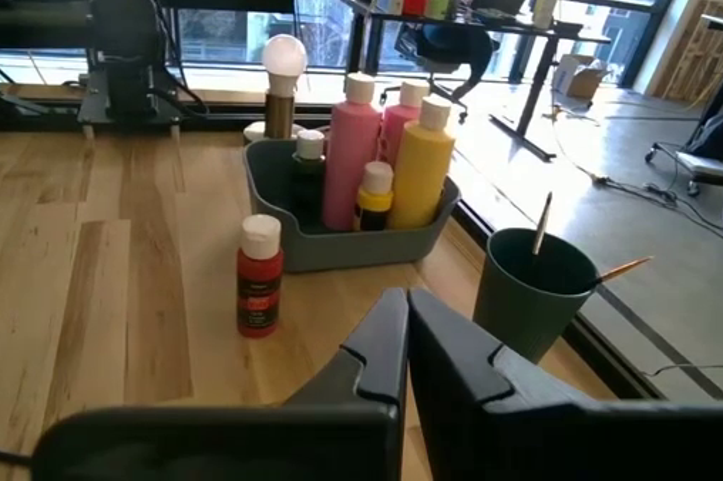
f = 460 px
1. Looking at this image, is the bottle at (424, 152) narrow enough for a gripper whose fingers open to 12 centimetres?
a. No
b. Yes
b
2. In relation to the dark cup, is the grey bin at (320, 251) right or left in the image?
a. right
b. left
b
3. the spot where the grey bin at (320, 251) is: what camera-relative move (left/right, up/down, forward/back) gets the bottle at (424, 152) there?
a. right: 10 centimetres, up: 9 centimetres, forward: 1 centimetre
b. left: 10 centimetres, down: 9 centimetres, forward: 1 centimetre
c. right: 10 centimetres, down: 9 centimetres, forward: 1 centimetre
d. left: 10 centimetres, up: 9 centimetres, forward: 1 centimetre
b
4. On the screen, to get to the bottle, which vertical direction does the dark cup need to take?
a. down
b. up
b
